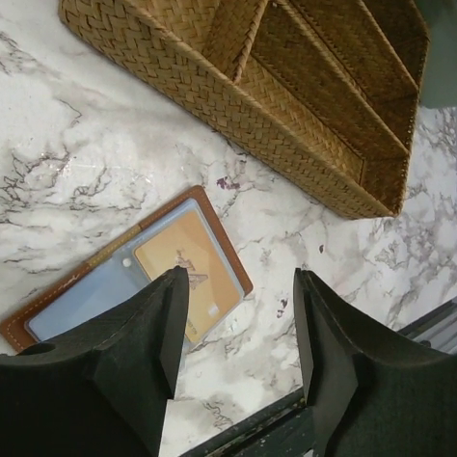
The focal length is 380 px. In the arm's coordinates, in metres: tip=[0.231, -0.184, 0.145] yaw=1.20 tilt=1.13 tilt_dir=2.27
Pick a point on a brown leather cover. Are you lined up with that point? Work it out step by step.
Brown leather cover: at (13, 331)
Where the gripper would land if lowered vertically: (104, 265)
Error right in the picture ~ -0.049 m
Error up in the picture ~ -0.034 m
Picture right, in the arm's axes = (cos(yaw), sin(yaw)) = (cos(1.20), sin(1.20)) = (0.362, 0.932)
Picture up, in the arm's axes = (-sin(yaw), cos(yaw)) = (-0.932, 0.362)
Move = error right * picture right + error up * picture up = -0.049 * (0.362, 0.932) + (-0.034) * (-0.932, 0.362) = (0.014, -0.058) m
Target = tip + move = (0.231, -0.184) + (0.014, -0.058) = (0.245, -0.242) m
Length of the move = sqrt(0.014**2 + (-0.058)**2) = 0.060 m
Lined up (within 0.02 m)? 0.060 >= 0.02, so no
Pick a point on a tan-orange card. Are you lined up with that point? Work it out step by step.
Tan-orange card: at (184, 245)
Where the gripper would land if lowered vertically: (104, 265)
Error right in the picture ~ 0.056 m
Error up in the picture ~ 0.013 m
Picture right, in the arm's axes = (cos(yaw), sin(yaw)) = (cos(1.20), sin(1.20)) = (0.362, 0.932)
Picture up, in the arm's axes = (-sin(yaw), cos(yaw)) = (-0.932, 0.362)
Move = error right * picture right + error up * picture up = 0.056 * (0.362, 0.932) + 0.013 * (-0.932, 0.362) = (0.008, 0.057) m
Target = tip + move = (0.231, -0.184) + (0.008, 0.057) = (0.239, -0.127) m
Length of the move = sqrt(0.008**2 + 0.057**2) = 0.058 m
Lined up (within 0.02 m)? 0.058 >= 0.02, so no
